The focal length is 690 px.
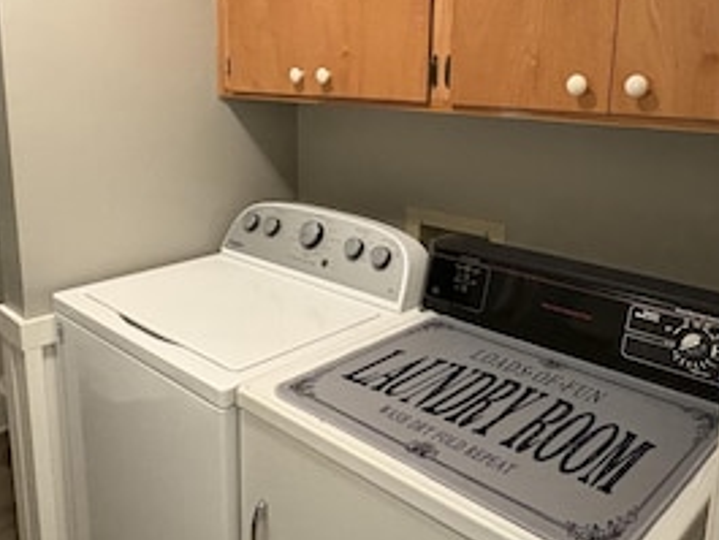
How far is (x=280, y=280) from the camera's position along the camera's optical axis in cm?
177

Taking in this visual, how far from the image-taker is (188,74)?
5.90 ft

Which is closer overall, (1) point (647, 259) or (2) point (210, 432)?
(2) point (210, 432)

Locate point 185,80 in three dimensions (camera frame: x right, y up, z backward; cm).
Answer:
(-48, 52, -180)

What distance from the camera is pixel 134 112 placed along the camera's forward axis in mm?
1711

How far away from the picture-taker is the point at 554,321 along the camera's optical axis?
1.38 m

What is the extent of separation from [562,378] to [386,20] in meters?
0.78

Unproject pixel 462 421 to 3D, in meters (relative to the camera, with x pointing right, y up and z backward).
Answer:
(0.16, -0.23, -1.14)

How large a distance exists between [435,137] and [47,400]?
1.20 metres

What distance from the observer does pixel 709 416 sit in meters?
1.18

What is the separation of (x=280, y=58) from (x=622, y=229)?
89 centimetres

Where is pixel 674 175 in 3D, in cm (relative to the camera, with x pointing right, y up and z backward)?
(65, 21, -147)

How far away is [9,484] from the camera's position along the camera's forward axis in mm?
2434

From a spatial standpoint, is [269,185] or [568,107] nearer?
[568,107]

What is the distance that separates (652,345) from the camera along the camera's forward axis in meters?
1.26

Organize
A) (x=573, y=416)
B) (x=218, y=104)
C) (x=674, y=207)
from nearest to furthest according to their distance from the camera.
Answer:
1. (x=573, y=416)
2. (x=674, y=207)
3. (x=218, y=104)

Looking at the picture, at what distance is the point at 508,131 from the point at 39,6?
1.14 m

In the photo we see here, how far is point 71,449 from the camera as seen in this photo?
175 centimetres

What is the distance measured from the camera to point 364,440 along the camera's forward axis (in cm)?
109

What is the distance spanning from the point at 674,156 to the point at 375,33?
0.67 metres

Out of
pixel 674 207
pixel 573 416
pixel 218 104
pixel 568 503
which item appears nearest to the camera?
pixel 568 503

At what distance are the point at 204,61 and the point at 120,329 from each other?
0.80m

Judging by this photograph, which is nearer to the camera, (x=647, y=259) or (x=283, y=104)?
(x=647, y=259)
